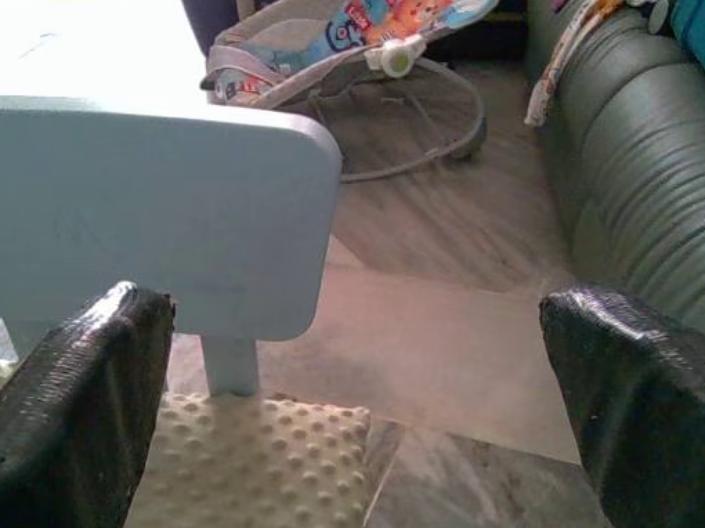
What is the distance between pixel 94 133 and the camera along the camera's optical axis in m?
0.374

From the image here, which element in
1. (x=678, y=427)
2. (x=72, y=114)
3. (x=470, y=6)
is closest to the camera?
(x=678, y=427)

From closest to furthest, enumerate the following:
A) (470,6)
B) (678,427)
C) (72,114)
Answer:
(678,427), (72,114), (470,6)

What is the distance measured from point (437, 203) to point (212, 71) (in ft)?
1.985

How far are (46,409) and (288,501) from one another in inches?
16.17

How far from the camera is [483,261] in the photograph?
1181 mm

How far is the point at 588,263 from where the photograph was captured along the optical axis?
3.134ft

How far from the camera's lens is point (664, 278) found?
2.230ft

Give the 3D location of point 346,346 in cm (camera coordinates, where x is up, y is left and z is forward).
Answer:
(-15.0, 1.1, 103.1)

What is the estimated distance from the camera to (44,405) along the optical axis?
6.1 centimetres

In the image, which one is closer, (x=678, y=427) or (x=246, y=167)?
(x=678, y=427)

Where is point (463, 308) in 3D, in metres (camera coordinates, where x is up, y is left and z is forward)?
(-0.086, -0.213, 1.097)

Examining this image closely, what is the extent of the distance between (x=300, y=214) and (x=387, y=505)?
60.8 centimetres

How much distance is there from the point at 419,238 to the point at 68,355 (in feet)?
3.848

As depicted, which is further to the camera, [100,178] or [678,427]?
[100,178]

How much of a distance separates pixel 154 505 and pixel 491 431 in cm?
63.7

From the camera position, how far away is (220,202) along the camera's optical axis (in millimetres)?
396

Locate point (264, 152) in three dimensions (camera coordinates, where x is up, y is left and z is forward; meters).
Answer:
(0.074, 0.058, 0.372)

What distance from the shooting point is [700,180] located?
684 millimetres

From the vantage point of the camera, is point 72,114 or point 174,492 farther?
point 174,492

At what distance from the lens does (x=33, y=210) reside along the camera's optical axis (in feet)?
1.349

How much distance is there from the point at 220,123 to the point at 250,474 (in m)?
0.272

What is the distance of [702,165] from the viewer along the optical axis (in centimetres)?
69.5
